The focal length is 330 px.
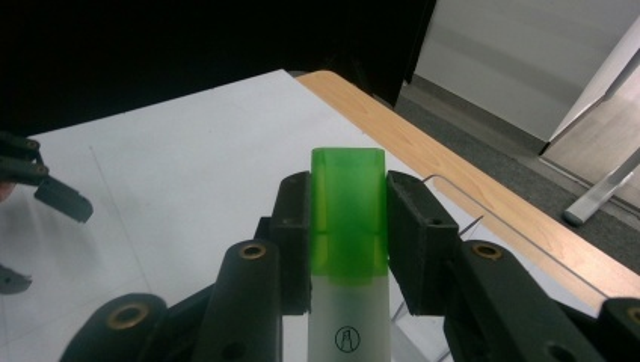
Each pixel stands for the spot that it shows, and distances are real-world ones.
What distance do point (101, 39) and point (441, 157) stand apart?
2.552ft

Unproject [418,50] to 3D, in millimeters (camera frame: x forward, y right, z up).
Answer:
(1762, 535, 702)

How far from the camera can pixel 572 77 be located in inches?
51.02

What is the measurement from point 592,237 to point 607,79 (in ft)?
2.82

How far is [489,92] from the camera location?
1.57 meters

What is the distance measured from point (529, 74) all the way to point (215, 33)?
1.29m

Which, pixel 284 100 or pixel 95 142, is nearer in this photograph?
pixel 95 142

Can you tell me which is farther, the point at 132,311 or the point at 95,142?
the point at 95,142

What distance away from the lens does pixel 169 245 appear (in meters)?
0.29

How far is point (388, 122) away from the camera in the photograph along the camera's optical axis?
0.49 meters

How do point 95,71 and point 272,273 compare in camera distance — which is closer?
point 272,273

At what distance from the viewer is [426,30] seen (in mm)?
1687

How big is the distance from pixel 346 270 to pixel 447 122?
1691mm

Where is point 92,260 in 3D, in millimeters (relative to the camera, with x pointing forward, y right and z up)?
(279, -194, -68)

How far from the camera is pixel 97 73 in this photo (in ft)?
2.53

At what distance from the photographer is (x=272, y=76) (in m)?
0.53

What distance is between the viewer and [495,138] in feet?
5.13

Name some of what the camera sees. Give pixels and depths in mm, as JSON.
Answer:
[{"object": "green cap", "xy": [347, 187], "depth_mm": 87}]
